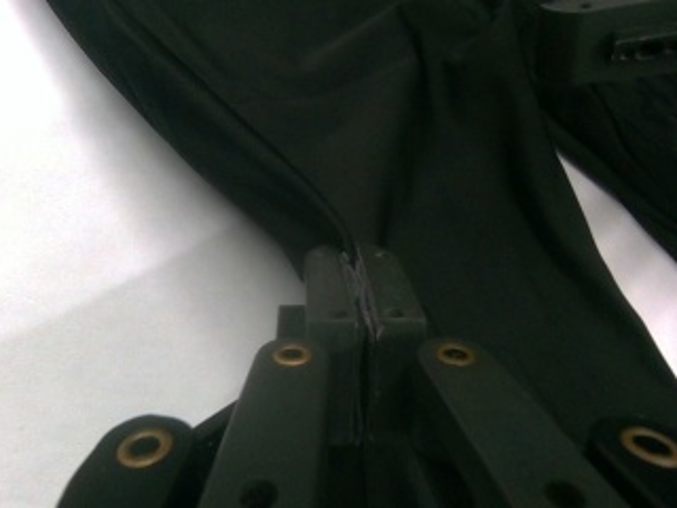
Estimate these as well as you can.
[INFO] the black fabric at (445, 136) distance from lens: 0.20 meters.
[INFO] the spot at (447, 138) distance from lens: 0.20 meters.
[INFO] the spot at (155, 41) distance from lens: 0.16 meters.
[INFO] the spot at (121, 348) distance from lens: 0.12 meters.
